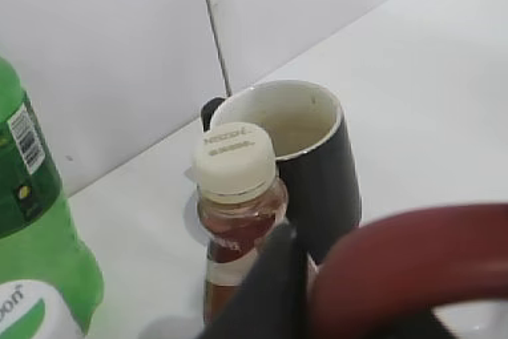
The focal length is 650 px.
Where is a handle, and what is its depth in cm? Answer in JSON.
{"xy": [442, 262], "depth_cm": 7.5}
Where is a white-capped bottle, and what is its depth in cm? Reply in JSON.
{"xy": [9, 337], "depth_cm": 17.9}
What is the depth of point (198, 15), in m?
0.529
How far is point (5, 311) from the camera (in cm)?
18.5
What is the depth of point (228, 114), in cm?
42.6
